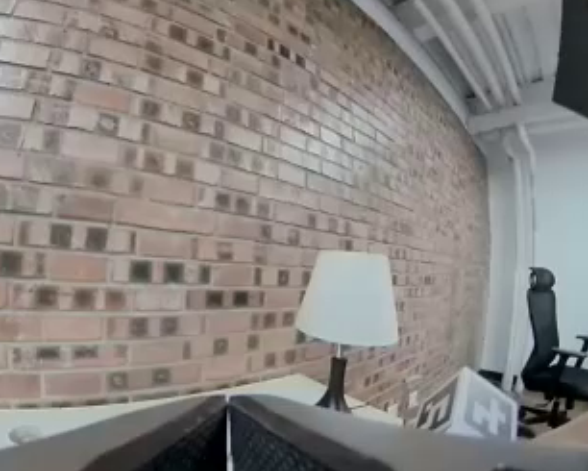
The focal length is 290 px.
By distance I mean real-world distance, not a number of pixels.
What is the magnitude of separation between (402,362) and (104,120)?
1.480 meters

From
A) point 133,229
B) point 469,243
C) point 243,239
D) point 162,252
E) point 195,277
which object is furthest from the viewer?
point 469,243

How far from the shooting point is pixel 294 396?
66.1 centimetres

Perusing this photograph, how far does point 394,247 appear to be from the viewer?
1254 millimetres

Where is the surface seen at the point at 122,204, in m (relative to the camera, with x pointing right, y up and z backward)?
(-0.334, 0.066, -0.501)

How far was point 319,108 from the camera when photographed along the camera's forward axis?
949 mm

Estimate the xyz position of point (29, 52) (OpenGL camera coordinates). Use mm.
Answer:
(-482, 379, -359)

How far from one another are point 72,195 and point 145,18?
465 mm

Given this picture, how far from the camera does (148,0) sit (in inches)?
21.26

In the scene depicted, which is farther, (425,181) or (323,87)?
(425,181)

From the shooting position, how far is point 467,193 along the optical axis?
2158 millimetres

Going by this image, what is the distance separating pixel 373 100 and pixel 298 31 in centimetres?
44.6

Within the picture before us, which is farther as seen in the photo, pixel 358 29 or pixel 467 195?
pixel 467 195

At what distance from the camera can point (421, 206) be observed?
1473 mm

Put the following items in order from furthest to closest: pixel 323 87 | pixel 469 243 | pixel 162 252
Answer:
pixel 469 243 > pixel 323 87 > pixel 162 252

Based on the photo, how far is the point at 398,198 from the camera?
4.242ft

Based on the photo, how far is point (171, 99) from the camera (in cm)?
58.3

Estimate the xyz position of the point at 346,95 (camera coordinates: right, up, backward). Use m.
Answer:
(0.214, 0.522, -1.068)

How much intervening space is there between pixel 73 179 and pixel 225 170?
0.349 metres

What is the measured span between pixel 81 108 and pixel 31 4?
0.915ft

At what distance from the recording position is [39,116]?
0.383 meters

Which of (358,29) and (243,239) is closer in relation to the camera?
(243,239)

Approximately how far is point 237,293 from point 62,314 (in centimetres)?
40.2
